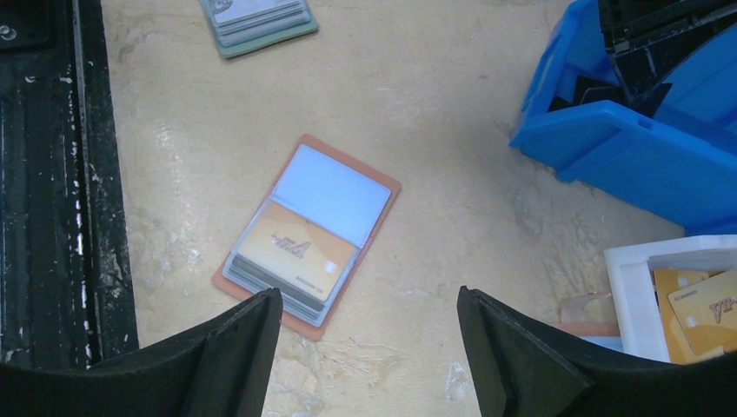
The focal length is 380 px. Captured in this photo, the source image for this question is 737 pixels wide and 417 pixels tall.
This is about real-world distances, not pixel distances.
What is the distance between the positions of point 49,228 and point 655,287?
53.5cm

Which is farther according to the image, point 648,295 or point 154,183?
point 154,183

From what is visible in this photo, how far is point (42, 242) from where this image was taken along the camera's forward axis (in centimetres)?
31.8

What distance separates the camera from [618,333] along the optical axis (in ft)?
1.062

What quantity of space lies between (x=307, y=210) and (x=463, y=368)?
191 millimetres

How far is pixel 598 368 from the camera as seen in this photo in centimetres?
6.0

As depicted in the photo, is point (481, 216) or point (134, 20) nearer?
point (481, 216)

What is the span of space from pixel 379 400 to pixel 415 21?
379 mm

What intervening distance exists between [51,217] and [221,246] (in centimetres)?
14.9

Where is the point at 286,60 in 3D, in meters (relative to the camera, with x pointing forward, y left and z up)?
(0.386, 0.091, 0.157)

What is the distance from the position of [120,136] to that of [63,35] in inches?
5.07

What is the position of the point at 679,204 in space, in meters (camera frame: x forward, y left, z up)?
(0.334, -0.272, 0.008)

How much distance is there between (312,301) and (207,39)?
291mm

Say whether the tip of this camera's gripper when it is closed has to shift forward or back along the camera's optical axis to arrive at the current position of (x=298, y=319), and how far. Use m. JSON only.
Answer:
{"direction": "forward", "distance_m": 0.162}

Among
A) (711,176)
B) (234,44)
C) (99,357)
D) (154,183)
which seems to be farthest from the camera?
(234,44)

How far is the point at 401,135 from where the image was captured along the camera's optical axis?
0.371 m

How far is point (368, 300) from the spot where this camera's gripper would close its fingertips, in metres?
0.186

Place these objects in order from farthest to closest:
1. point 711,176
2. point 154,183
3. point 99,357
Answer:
1. point 154,183
2. point 99,357
3. point 711,176

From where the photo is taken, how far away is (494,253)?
34.6 cm

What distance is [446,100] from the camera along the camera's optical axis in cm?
38.6

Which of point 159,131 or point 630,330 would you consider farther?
point 159,131

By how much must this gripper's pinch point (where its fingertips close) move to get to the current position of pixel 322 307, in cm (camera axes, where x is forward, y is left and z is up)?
(15.8, 4.1, -5.0)

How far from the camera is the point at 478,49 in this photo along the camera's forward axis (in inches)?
15.97

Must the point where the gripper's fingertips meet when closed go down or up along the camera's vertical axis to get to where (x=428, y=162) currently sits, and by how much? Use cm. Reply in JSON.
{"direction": "up", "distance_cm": 7.5}

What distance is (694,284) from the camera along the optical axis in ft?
1.106

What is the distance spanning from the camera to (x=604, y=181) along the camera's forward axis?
0.351m

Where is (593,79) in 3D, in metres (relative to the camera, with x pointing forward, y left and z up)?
(0.400, -0.233, 0.144)
